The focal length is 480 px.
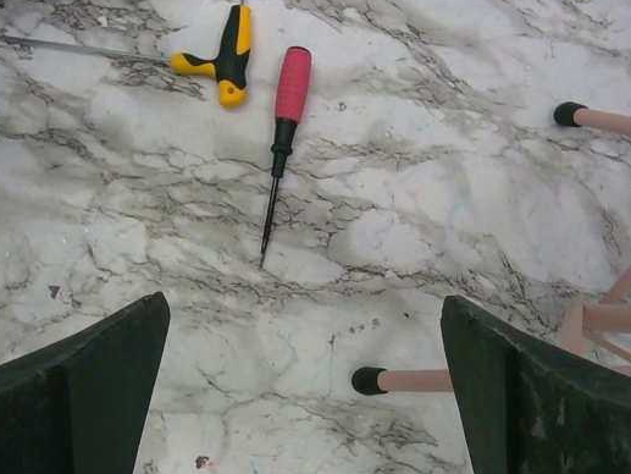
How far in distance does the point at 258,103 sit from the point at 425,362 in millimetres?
231

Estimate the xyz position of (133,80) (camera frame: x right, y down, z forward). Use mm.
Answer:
(-132, -113, 348)

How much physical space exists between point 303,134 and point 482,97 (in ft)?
0.51

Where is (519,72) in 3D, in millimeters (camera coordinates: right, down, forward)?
(172, -139, 403)

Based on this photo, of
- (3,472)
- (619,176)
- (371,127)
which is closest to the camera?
(3,472)

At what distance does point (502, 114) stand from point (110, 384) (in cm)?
37.4

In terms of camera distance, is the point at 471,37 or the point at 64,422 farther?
the point at 471,37

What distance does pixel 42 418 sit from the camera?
8.4cm

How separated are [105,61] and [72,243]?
133 millimetres

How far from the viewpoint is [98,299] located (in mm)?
325

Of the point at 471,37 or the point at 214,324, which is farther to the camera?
the point at 471,37

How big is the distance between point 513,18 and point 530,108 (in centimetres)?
8.0

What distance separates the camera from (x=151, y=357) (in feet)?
0.45

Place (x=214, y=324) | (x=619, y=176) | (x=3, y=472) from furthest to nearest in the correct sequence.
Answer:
1. (x=619, y=176)
2. (x=214, y=324)
3. (x=3, y=472)

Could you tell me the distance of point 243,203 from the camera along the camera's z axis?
13.78 inches

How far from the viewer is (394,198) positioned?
14.56 inches

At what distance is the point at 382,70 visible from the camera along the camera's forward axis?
1.252 ft

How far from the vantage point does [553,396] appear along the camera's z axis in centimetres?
7.6

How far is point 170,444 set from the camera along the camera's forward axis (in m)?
0.32

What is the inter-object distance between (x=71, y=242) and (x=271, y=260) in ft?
0.45

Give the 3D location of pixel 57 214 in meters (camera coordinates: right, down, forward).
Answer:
(-0.176, -0.015, 0.328)

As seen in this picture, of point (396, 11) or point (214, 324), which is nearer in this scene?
point (214, 324)

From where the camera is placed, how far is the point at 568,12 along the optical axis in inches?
16.48
